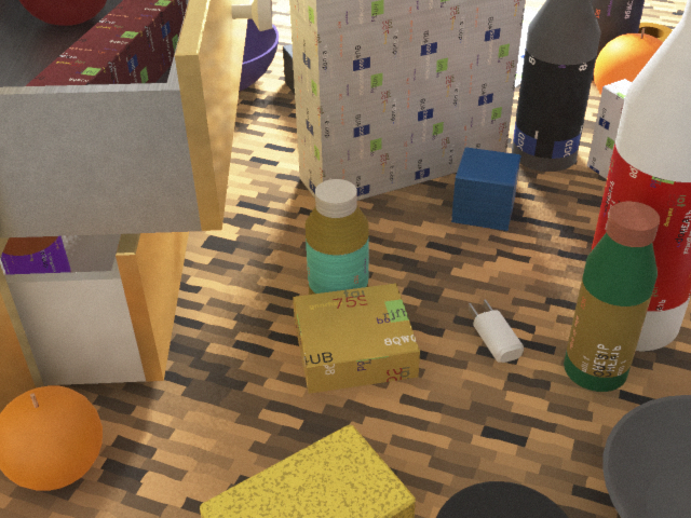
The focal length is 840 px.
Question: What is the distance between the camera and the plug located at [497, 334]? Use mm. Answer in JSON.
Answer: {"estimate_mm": 608}

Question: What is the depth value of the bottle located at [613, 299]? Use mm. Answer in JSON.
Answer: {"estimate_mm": 531}

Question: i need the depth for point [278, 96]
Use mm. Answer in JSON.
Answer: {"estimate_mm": 915}

